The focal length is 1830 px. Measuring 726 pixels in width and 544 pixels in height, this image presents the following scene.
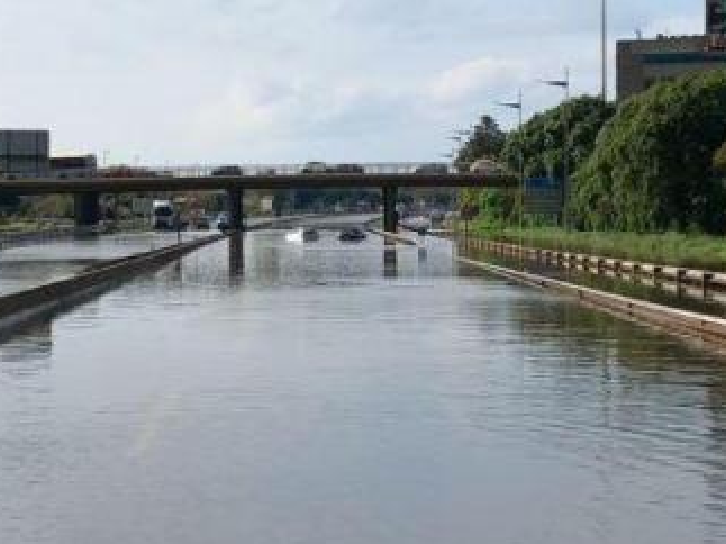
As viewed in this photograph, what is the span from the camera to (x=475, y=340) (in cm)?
3291

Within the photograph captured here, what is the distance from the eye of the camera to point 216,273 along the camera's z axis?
74631mm

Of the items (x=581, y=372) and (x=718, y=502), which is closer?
(x=718, y=502)

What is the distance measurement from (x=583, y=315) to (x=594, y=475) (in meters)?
27.0

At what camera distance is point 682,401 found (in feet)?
71.1

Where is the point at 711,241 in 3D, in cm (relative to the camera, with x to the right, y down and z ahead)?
(1515, -132, 7953)

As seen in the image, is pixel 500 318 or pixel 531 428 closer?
pixel 531 428

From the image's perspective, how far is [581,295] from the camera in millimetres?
51104

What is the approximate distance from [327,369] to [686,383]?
16.9ft

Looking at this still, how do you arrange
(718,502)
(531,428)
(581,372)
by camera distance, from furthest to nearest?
(581,372)
(531,428)
(718,502)

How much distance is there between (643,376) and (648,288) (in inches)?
1114

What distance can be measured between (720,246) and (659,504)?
210 feet

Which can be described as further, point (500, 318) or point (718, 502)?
point (500, 318)

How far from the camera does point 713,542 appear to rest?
39.2 feet

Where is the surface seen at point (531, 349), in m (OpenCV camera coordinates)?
(2.82, 1.30, 30.60)

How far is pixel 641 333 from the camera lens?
35224mm

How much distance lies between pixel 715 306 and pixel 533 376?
18.5 m

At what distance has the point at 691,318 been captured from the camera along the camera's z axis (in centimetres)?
3601

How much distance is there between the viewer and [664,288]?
53.1 m

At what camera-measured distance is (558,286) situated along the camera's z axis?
184ft

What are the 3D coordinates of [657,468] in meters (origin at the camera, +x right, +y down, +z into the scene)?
(2.51, 1.68, 15.59)

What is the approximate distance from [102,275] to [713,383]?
39.0 m

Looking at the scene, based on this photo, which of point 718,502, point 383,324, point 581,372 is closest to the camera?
point 718,502
